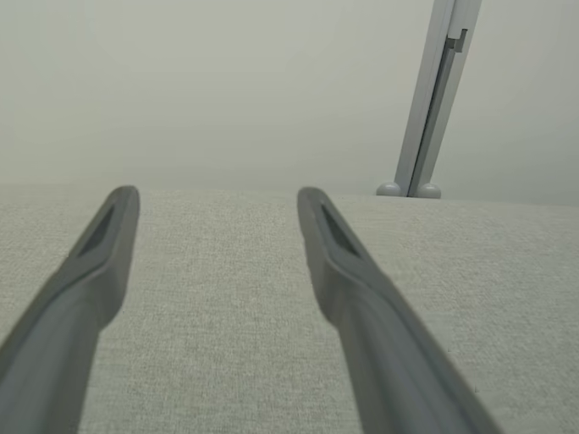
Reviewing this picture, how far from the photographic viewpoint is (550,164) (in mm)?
783

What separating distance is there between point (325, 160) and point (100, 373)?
580 millimetres

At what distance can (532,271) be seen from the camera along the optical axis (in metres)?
0.36

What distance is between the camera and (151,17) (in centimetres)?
59.9

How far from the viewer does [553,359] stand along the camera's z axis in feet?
0.92

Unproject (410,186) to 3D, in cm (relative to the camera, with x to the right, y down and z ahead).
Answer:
(22.0, -5.9, 80.7)

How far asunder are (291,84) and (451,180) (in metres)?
0.34

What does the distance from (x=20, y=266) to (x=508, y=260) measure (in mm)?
387

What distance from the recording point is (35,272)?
0.29 m

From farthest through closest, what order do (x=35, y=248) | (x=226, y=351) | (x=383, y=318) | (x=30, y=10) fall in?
(x=30, y=10) > (x=35, y=248) > (x=226, y=351) > (x=383, y=318)

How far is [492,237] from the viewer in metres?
0.40

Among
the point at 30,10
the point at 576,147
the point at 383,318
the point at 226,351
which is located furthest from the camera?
the point at 576,147

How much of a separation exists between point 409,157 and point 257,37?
0.34 meters

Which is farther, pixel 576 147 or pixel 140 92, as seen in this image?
pixel 576 147

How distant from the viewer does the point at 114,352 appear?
24.3 centimetres

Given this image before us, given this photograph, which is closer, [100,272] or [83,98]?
[100,272]

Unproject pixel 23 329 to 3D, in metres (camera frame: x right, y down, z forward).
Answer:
(-0.043, 0.018, 0.064)

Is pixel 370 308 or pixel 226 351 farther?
pixel 226 351

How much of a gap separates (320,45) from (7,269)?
0.53m

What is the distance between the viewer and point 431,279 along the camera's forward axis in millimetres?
333

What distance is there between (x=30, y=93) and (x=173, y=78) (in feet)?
0.85

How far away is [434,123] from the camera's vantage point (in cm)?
73.1

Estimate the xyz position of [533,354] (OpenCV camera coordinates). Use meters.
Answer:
(0.146, 0.082, 0.280)
